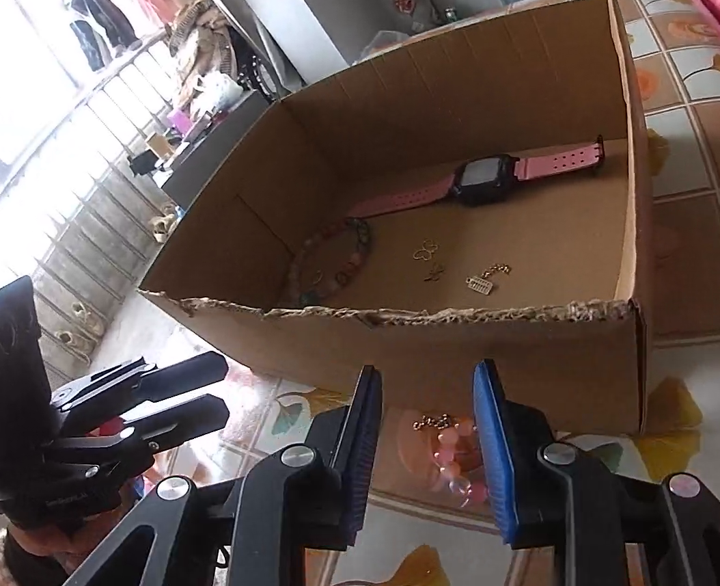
1. Measure the spot at (88,286) to the spot at (388,100), straight line.
A) 1.32 meters
B) 2.60 meters
C) 0.67 meters
D) 0.34 meters
B) 2.60 meters
2. From the camera, how far is the spot at (556,231)?
A) 1.83 meters
B) 0.24 meters
C) 0.93 meters
D) 0.47 meters
B) 0.24 meters
3. Distance between the spot at (446,221) and the spot at (524,46) please
A) 0.14 meters
B) 0.31 meters
A) 0.14 meters
